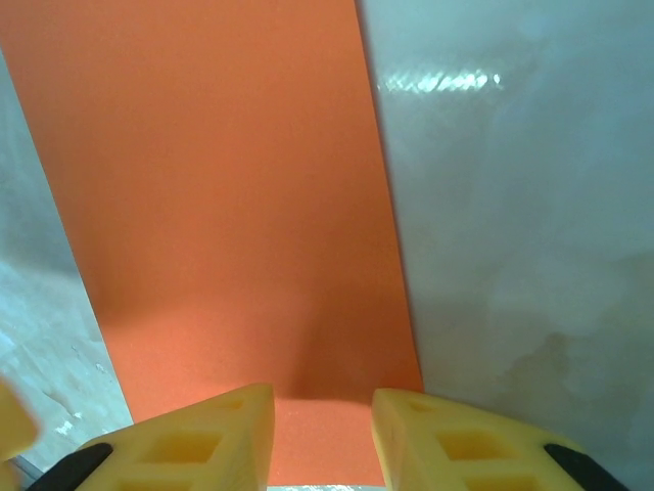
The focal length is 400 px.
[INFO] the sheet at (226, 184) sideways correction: 2.2 cm left.
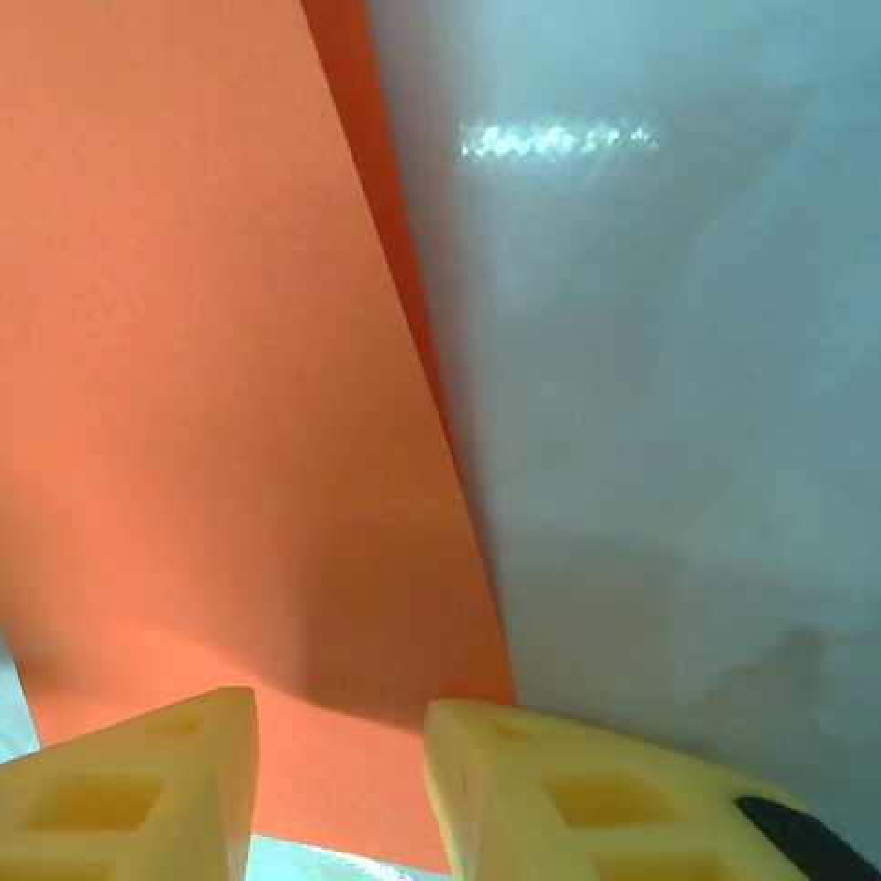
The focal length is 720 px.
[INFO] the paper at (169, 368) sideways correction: 2.2 cm left.
